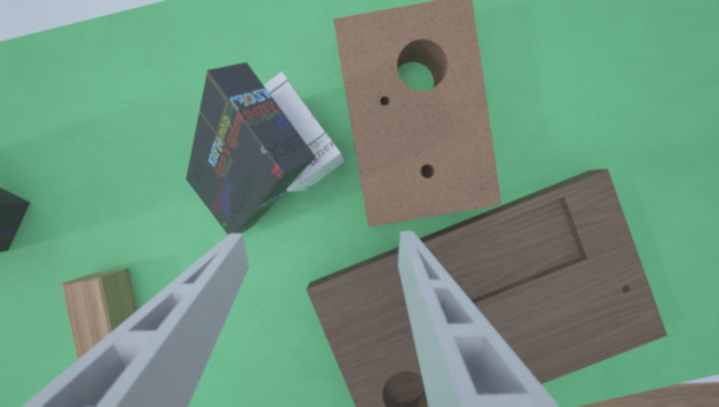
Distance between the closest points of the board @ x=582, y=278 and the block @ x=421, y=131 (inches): 0.3 in
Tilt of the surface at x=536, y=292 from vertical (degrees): 90°
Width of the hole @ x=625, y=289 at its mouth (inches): 0.2 in
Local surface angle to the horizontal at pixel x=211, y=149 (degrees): 48°
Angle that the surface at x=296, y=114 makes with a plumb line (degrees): 90°
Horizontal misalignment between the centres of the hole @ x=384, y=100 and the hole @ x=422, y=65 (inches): 1.1 in
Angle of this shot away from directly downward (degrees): 3°
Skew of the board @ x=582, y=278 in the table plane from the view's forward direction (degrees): 66°
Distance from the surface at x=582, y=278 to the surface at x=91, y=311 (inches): 11.9 in
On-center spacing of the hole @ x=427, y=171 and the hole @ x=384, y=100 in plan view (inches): 1.8 in
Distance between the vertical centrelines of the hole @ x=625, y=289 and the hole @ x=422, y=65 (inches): 7.4 in
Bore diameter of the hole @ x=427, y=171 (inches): 0.3 in
